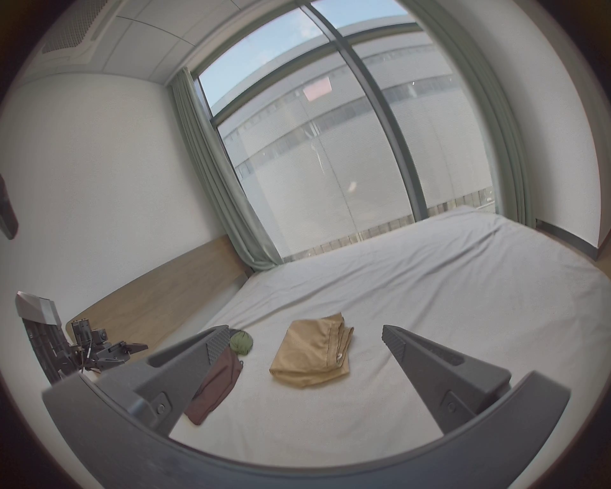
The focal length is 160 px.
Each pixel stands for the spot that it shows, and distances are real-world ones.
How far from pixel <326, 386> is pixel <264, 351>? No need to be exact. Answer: 303 mm
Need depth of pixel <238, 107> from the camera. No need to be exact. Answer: 1256 mm
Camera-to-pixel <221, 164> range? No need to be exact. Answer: 1290 mm
